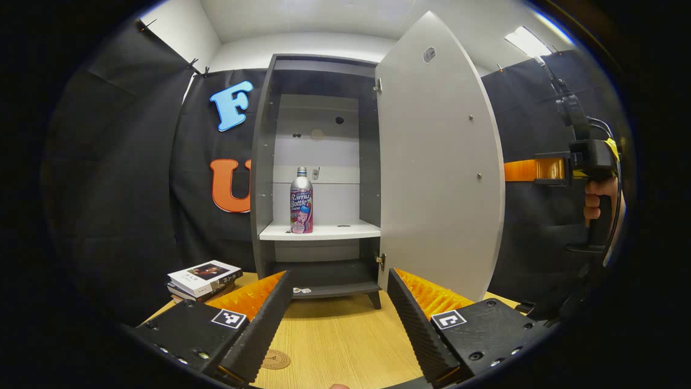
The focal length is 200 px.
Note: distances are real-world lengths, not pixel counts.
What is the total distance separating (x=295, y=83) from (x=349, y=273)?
0.793 meters

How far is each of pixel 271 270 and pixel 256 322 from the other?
0.577m

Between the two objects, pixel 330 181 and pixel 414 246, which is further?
pixel 330 181

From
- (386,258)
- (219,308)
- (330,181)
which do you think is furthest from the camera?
(330,181)

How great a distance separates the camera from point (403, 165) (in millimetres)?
418

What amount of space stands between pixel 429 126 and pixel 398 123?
118 millimetres

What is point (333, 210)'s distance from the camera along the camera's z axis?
0.763m

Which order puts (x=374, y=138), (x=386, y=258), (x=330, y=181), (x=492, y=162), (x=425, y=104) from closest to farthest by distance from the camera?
(x=492, y=162) < (x=425, y=104) < (x=386, y=258) < (x=374, y=138) < (x=330, y=181)

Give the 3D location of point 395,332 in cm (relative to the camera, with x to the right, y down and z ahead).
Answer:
(14.5, 46.3, 42.6)

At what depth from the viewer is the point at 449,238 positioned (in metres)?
0.281

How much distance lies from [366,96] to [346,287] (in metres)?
0.755

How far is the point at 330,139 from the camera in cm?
75.5

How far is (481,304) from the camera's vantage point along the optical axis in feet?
0.244

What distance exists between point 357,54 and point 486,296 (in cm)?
200.5

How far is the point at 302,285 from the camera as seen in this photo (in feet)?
1.734

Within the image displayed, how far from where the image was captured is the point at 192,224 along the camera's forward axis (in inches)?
30.06

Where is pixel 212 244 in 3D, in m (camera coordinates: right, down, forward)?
(-0.672, 0.294, 0.790)

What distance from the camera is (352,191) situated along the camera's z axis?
0.780 metres

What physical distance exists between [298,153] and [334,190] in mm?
220

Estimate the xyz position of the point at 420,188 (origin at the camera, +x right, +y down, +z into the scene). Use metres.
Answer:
(0.147, -0.013, 0.360)

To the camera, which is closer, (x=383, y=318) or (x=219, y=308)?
(x=219, y=308)

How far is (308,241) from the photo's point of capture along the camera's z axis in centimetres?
72.4

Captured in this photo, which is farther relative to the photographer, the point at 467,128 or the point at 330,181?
the point at 330,181
